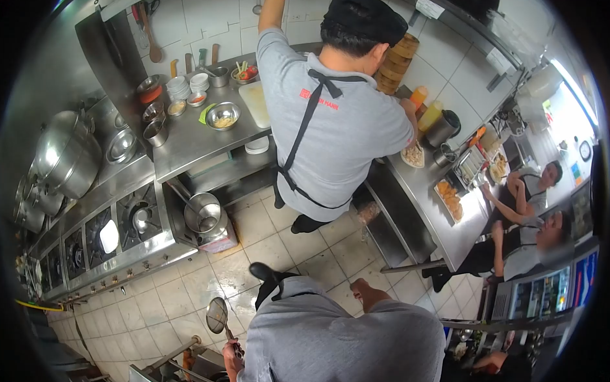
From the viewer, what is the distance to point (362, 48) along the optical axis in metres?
0.342

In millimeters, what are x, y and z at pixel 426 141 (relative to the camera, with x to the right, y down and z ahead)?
(713, -289, 994)

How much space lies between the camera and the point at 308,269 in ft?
4.868

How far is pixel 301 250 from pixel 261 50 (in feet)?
4.522

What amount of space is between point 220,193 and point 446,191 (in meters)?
1.509

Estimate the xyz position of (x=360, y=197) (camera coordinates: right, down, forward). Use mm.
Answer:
(422, 51, 1488)

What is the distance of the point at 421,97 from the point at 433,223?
2.372ft

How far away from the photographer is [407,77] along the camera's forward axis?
97.6cm

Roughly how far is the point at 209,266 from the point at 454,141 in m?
1.922

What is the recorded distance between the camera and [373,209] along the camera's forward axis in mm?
1470

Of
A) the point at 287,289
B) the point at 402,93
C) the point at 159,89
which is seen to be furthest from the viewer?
the point at 402,93

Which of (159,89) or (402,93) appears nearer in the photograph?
(159,89)

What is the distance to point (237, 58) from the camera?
0.984 m

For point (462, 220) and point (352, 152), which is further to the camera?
point (462, 220)

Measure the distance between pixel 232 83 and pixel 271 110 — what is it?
761mm

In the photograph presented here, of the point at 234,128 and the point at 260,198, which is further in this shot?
the point at 260,198

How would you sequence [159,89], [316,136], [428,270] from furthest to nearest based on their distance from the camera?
[428,270]
[159,89]
[316,136]

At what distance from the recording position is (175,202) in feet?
2.998

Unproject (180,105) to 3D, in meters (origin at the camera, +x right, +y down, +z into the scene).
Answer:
(-0.693, -0.480, 0.886)

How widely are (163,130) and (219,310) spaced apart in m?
0.973

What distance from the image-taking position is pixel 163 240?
0.731 m

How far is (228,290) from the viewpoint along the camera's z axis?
4.327ft

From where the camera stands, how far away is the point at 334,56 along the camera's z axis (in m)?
0.375
